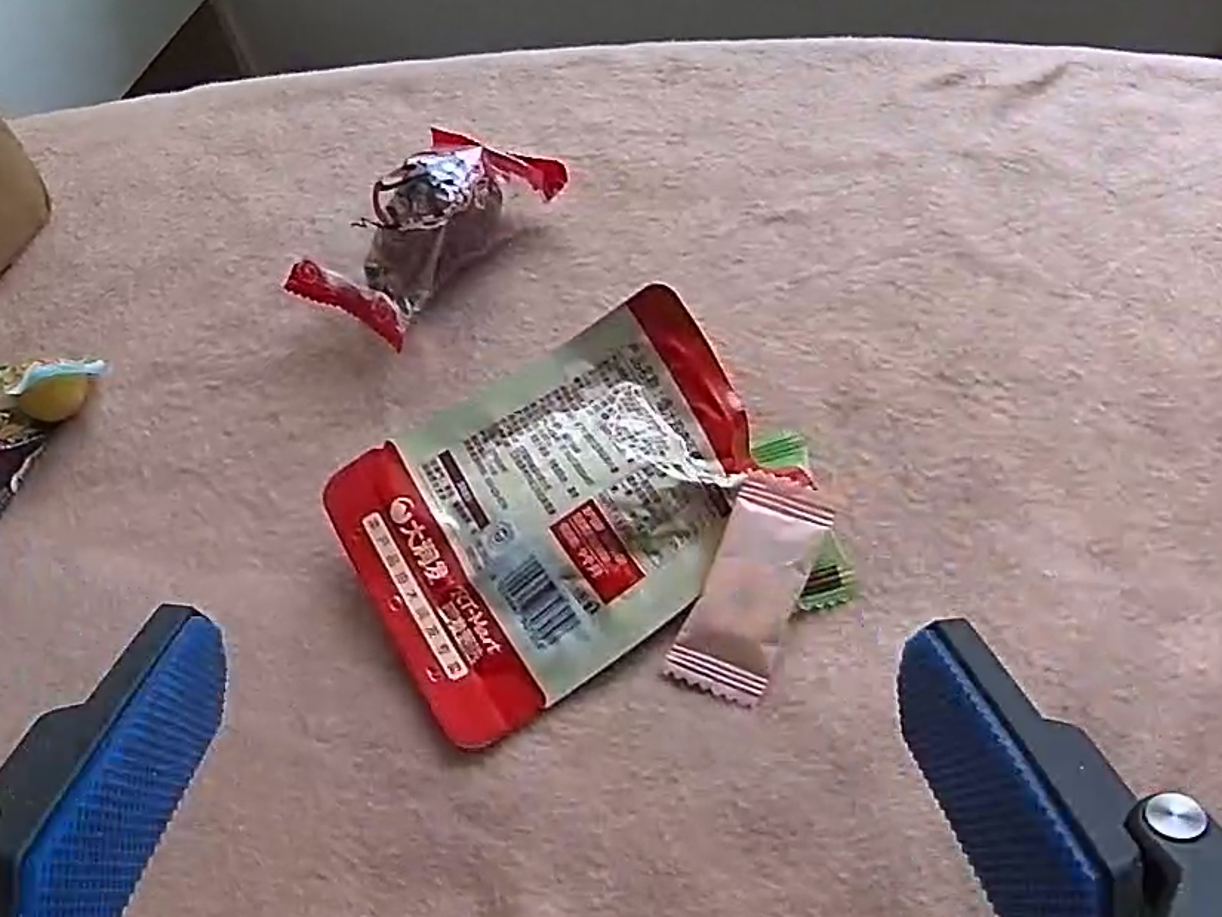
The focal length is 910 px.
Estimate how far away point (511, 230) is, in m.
0.285
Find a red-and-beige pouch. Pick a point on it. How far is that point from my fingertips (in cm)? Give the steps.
Where the fingertips would meet: pixel (563, 621), depth ≈ 12.9 cm
Red-and-beige pouch: pixel (545, 522), depth ≈ 20.0 cm
Forward = object depth - fingertip depth = 20.0 - 12.9 = 7.1 cm
Right of the fingertips ≈ -0.3 cm
Down from the fingertips ≈ -0.3 cm
Straight-line distance = √(forward² + right² + down²) = √(7.1² + (-0.3)² + (-0.3)²) = 7.1 cm
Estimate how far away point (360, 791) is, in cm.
18.1
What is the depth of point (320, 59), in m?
0.891
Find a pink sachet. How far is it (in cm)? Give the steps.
Pixel: (726, 649)
Edge pixels: (709, 693), (795, 479)
Size in pixels = √((795 - 709)² + (693 - 479)²) = 231 px
Actual size ≈ 5.0 cm
Distance from the camera = focal length × actual size / size in pixels = 910 × 5.0 / 231 = 19.7 cm
